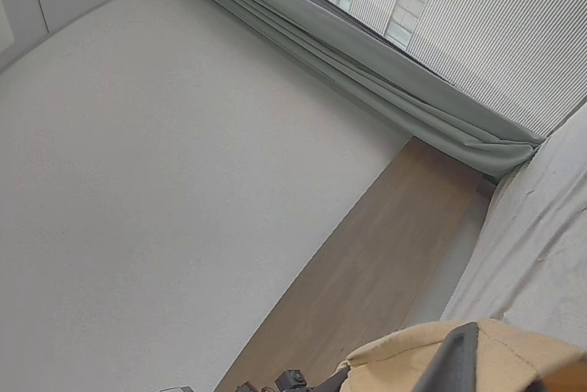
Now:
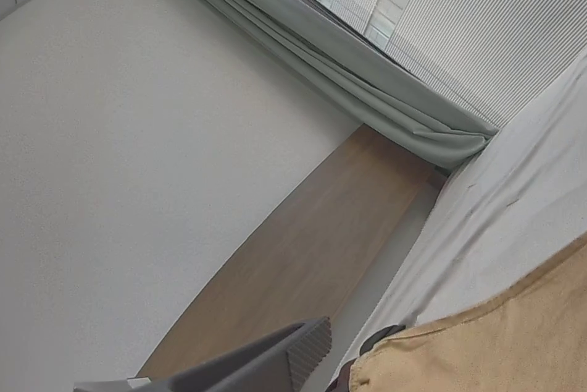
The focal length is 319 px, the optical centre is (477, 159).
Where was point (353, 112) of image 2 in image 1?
[403, 126]
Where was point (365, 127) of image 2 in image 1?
[416, 140]
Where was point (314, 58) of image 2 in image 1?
[363, 77]
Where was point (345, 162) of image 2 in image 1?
[401, 174]
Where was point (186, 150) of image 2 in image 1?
[245, 171]
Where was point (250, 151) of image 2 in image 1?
[308, 169]
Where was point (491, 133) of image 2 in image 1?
[537, 141]
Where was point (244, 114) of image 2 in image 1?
[298, 134]
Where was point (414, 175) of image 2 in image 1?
[465, 184]
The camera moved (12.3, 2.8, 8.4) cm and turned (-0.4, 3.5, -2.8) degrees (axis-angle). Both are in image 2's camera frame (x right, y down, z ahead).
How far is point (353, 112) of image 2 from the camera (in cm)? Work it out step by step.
In image 1: (403, 126)
Lens distortion: too large to triangulate
Depth: about 132.3 cm
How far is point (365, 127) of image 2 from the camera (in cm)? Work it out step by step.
In image 1: (416, 140)
Lens distortion: small
With the camera's turn undone = (416, 140) rotated by (0.4, -3.5, 2.8) degrees = (397, 134)
Parallax in x = 397 - 365 = 32 px
Pixels from centre = 397 - 477 = -80 px
Depth = (focal length * move right - pixels from centre * move ahead) / parallax = (319 * 12.3 - (-80) * 8.4) / 32 = (3923.7 - (-672)) / 32 = 4595.7 / 32 = 143.6 cm
